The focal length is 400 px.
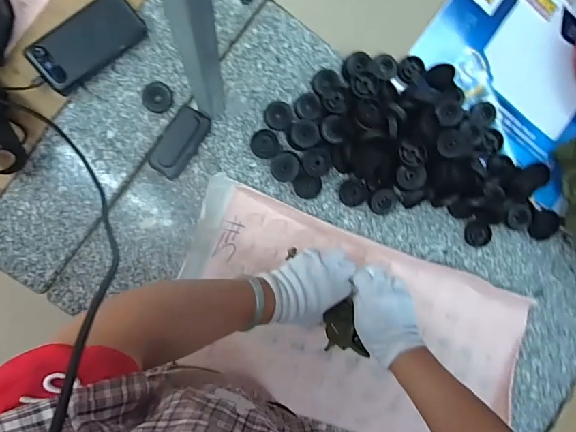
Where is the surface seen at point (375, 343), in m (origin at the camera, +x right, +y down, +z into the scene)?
(0.117, 0.169, 0.531)

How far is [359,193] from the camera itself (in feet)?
2.061

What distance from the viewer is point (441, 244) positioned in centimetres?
65.7

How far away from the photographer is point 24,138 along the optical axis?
0.550m

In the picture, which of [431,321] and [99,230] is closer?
[99,230]

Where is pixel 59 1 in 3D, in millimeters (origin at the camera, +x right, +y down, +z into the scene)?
(-322, -302, 564)

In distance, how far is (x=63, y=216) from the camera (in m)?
0.580

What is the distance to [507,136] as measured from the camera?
0.671m

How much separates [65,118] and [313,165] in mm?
367

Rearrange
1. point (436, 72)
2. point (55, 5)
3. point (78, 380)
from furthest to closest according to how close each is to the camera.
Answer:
1. point (436, 72)
2. point (55, 5)
3. point (78, 380)

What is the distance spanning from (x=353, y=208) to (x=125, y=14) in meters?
0.444

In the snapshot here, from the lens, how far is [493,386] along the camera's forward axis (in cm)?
65.5

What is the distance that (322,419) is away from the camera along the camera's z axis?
2.070ft

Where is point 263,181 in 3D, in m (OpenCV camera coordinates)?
(-0.038, -0.054, 0.621)

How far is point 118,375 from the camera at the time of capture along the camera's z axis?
24.9 cm

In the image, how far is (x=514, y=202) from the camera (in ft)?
2.107

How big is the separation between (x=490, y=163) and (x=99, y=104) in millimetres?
619

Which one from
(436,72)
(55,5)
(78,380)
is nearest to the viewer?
(78,380)

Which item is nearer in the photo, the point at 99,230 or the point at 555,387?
the point at 99,230

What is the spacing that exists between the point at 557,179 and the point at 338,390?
0.502 m

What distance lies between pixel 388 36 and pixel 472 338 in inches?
22.77

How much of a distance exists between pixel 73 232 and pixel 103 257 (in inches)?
2.18

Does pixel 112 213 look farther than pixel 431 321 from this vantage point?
No
